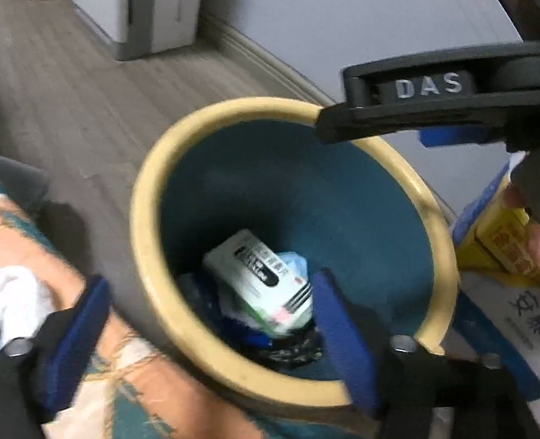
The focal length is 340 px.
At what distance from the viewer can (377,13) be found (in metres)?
0.51

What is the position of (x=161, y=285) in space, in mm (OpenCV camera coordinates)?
(-58, 37, 174)

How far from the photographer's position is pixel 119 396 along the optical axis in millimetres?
158

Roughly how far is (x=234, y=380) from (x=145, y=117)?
22.62 inches

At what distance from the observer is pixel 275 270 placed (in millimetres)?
402

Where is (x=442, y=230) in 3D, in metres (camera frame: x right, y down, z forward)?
(0.152, 0.012, 0.268)

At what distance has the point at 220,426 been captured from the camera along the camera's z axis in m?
0.17

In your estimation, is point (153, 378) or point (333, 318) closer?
point (333, 318)

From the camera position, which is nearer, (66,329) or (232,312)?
(66,329)

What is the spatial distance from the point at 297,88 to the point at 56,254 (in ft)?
2.12

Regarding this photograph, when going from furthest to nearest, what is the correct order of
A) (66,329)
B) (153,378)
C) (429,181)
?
(429,181) > (153,378) > (66,329)

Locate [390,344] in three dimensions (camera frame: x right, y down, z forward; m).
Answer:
(0.032, 0.032, 0.080)

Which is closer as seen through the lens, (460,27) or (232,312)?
(232,312)

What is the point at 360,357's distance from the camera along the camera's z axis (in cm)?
7.9

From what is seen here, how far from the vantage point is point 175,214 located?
278 mm

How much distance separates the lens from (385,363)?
73 mm

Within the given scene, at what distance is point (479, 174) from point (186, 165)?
1.716ft

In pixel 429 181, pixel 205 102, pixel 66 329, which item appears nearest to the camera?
pixel 66 329

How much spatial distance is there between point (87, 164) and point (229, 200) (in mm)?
308

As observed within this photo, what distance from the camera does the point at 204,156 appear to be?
277 mm

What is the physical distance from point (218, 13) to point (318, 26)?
0.32m

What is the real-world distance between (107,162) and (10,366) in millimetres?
533

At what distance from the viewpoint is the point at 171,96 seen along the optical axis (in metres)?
0.66
